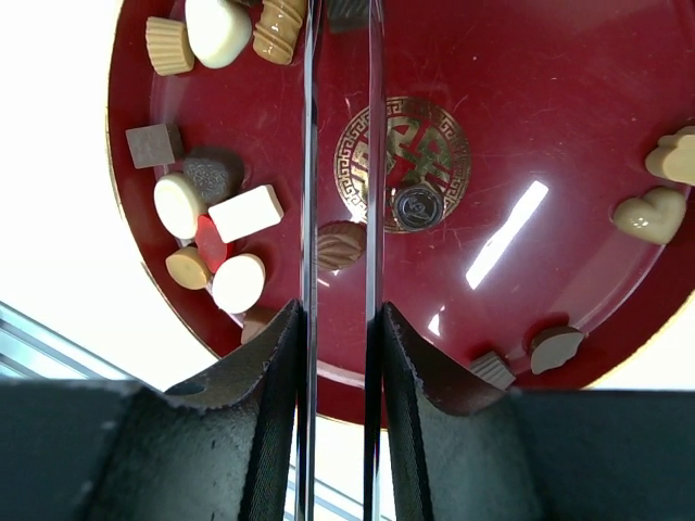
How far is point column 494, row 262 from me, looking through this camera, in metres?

The depth is 0.230 m.

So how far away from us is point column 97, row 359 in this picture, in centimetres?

Approximately 30.1 cm.

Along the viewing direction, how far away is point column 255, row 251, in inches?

Estimated at 9.8 in.

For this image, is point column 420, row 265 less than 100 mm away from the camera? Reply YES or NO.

NO

